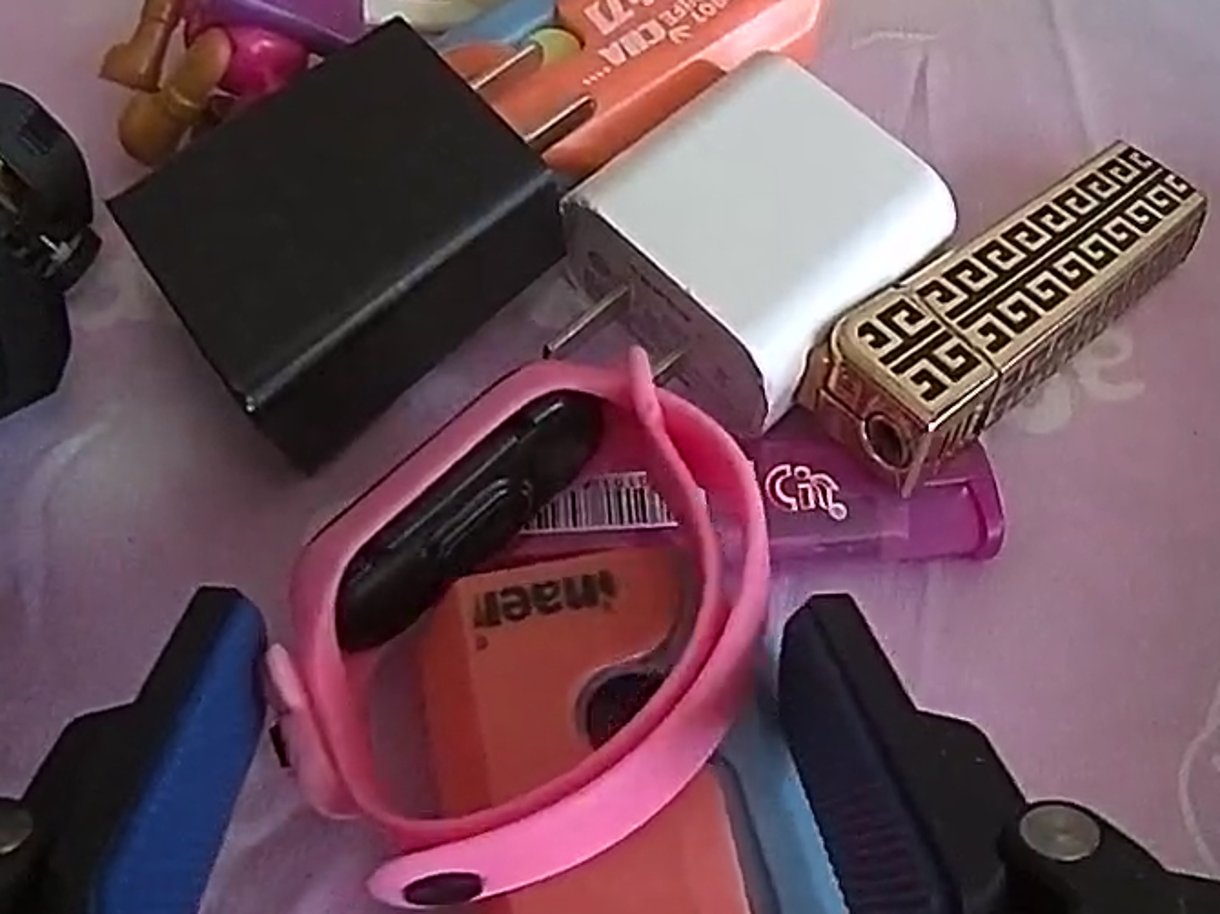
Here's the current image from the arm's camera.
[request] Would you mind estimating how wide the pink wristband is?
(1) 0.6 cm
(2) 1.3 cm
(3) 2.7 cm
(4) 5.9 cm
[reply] (4)
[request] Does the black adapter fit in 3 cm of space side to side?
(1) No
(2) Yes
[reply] (1)
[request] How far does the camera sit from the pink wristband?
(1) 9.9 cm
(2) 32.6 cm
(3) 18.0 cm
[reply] (1)
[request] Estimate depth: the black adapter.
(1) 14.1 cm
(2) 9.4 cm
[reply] (1)
